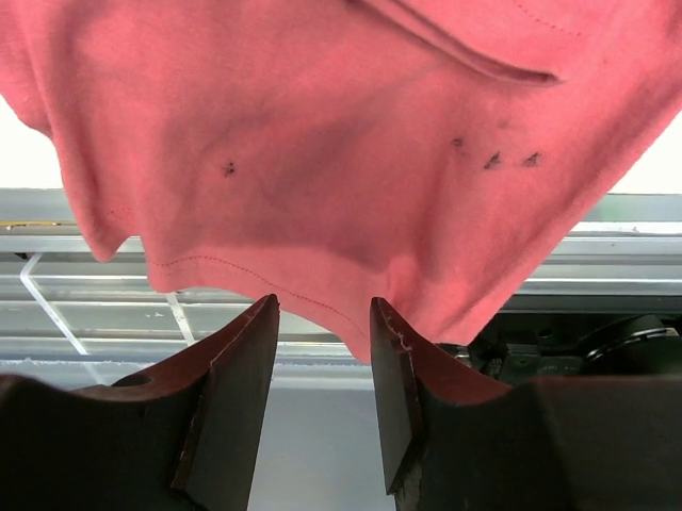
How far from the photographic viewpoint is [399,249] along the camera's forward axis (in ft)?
0.54

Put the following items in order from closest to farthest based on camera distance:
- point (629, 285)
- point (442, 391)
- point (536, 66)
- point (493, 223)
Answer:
point (442, 391) → point (536, 66) → point (493, 223) → point (629, 285)

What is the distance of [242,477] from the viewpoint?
0.10 m

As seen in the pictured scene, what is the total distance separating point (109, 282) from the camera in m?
0.20

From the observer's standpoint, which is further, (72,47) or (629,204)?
(629,204)

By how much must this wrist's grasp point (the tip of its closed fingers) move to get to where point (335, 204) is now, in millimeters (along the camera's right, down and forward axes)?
(4, -38, 5)

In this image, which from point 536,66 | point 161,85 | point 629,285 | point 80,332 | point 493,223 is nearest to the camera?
point 536,66

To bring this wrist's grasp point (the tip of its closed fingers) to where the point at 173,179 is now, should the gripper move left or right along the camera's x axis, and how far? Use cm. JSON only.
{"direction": "left", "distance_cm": 5.1}

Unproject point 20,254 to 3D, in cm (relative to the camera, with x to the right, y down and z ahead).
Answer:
(-15.2, -0.3, 19.5)

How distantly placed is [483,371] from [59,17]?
0.732 ft

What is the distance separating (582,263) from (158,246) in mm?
180

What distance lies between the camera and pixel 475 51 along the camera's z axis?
10.3cm

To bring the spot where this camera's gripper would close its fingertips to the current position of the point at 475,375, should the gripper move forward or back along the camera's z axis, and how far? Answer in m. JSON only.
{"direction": "back", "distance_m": 0.069}

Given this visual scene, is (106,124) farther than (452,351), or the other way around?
(452,351)

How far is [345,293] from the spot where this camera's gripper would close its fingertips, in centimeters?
3.5

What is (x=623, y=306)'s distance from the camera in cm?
18.5

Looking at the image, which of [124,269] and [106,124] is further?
[124,269]

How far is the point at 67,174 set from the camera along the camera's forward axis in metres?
0.14

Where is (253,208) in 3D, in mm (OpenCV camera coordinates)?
(-33, -20, 157)

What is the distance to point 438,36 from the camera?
0.342 feet

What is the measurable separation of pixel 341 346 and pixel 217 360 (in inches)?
5.42

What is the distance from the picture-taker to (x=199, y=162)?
13.9 centimetres

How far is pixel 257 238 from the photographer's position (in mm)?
167

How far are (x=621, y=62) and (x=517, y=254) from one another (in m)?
0.07

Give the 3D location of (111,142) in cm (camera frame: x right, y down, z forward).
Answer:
(-7.4, -3.9, 13.4)

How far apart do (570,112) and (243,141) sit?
102mm

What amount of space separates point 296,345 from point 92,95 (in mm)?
146
